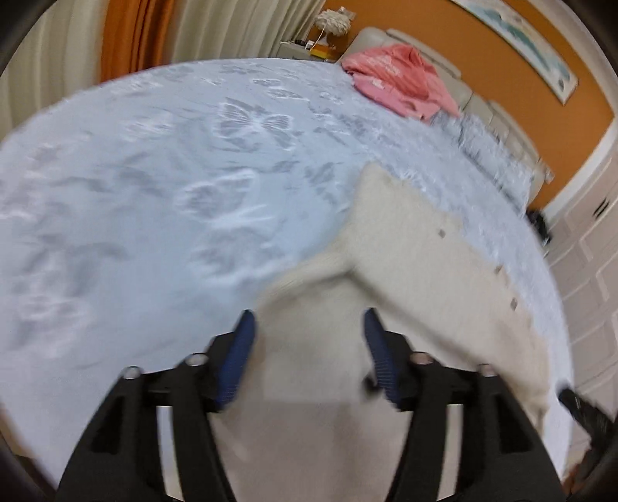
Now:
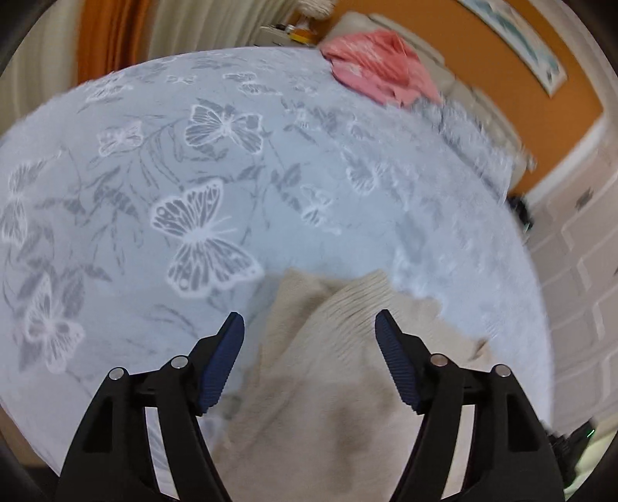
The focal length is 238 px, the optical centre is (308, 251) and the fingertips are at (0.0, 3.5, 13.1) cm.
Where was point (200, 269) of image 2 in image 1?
[230, 255]
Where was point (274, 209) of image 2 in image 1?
[309, 202]
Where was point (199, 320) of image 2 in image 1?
[227, 308]
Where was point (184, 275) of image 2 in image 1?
[212, 260]
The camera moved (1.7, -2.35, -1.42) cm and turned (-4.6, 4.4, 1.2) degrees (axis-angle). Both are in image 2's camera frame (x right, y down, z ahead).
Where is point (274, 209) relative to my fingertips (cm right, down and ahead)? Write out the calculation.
In image 1: (309, 202)
Lens distortion: small
Corrected for the turn = (309, 202) rotated by (4.6, -4.4, -1.2) degrees = (289, 182)
Disparity in y = 182 - 209 = -27 px
Pixels from centre = 182 - 251 = -69 px
Depth = (focal length * move down - pixels from centre * move ahead) / disparity = (238 * (-2.35) - (-69) * (-1.42)) / (-27) = (-559.3 - 97.98) / (-27) = -657.28 / (-27) = 24.3 cm
Right of the camera = (x - centre x) * depth / focal length = (274 - 308) * 24.3 / 238 = -3.5 cm
Down from the camera = (y - centre y) * depth / focal length = (209 - 251) * 24.3 / 238 = -4.3 cm
Offset = (right, down, depth) - fingertips = (-3.5, -4.3, 24.3) - (0.0, 3.5, 13.1) = (-3.5, -7.8, 11.2) cm
Between the fingers? no
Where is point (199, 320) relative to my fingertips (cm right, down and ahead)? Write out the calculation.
In image 1: (227, 308)
Lens distortion: too large to triangulate
Estimated depth ≈ 15.5 cm
Right of the camera ≈ -7.9 cm
Down from the camera ≈ 5.0 cm
Offset = (right, down, depth) - fingertips = (-7.9, 5.0, 15.5) - (0.0, 3.5, 13.1) = (-7.9, 1.5, 2.4) cm
Between the fingers? no
